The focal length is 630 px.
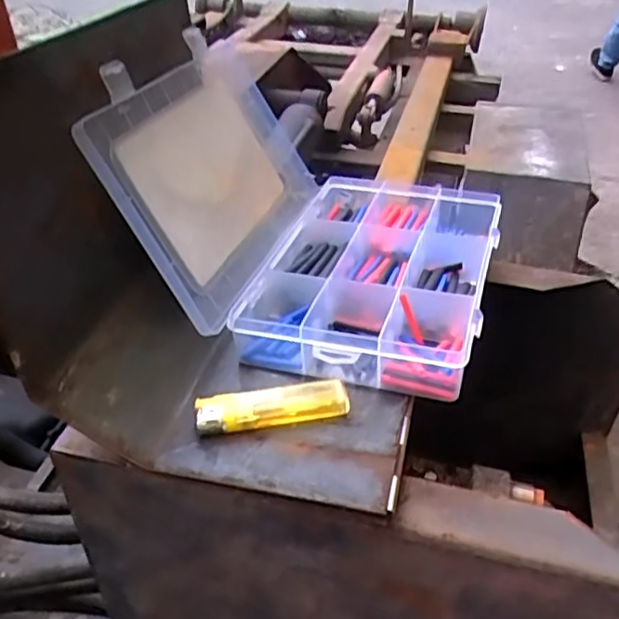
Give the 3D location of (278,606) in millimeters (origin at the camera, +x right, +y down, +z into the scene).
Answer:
(-18, 169, 358)

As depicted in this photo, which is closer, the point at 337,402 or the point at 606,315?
the point at 337,402

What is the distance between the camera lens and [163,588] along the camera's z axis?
38.5 cm

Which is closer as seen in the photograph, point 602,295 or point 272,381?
point 272,381

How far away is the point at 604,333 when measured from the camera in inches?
20.01

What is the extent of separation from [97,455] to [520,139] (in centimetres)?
154.6

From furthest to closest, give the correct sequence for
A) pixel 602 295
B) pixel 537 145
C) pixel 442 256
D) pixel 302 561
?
pixel 537 145 > pixel 602 295 > pixel 442 256 > pixel 302 561

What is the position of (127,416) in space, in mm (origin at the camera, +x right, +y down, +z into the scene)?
(-93, 55, 322)

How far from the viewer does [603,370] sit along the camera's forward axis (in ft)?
1.739

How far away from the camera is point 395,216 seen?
0.484 metres

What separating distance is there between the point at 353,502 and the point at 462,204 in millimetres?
278

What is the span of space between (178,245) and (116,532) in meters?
0.166

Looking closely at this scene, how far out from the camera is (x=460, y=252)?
0.421m

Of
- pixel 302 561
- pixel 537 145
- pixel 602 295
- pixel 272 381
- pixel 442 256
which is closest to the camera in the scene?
pixel 302 561

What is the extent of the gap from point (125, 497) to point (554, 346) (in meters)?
0.368

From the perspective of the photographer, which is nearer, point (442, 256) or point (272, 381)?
point (272, 381)

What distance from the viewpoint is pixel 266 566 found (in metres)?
0.336

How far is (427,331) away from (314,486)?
4.95 inches

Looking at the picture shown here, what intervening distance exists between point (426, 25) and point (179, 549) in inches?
96.03

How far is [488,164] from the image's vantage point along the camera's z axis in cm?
154.6

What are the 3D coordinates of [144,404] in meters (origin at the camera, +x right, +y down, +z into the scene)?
(-0.087, 0.050, 0.332)

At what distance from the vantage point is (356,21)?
7.961 ft

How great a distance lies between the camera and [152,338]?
0.363 m
